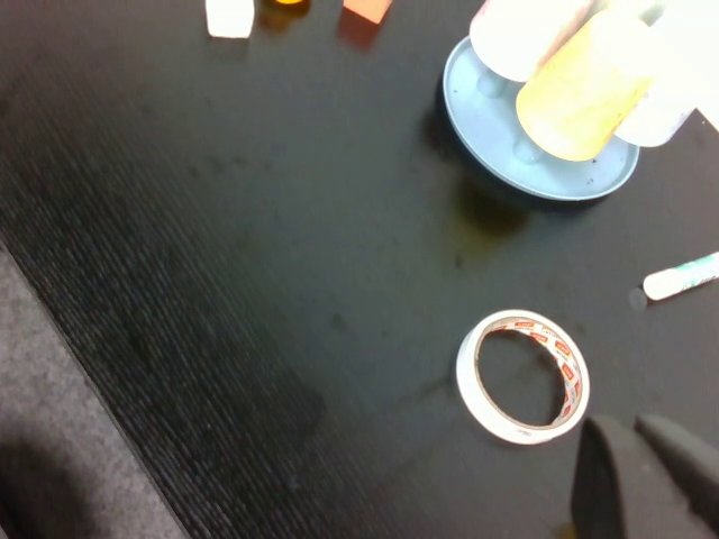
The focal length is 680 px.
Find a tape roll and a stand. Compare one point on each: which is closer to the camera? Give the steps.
Tape roll: at (522, 376), depth ≈ 48.0 cm
Stand: at (494, 147), depth ≈ 55.8 cm
Comparison: 48.0 < 55.8
Closer to the camera: tape roll
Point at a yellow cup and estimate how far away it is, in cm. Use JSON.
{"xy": [583, 84], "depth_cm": 46.1}
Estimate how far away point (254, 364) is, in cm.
42.9
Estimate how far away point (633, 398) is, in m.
0.50
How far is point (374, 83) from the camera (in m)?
0.56
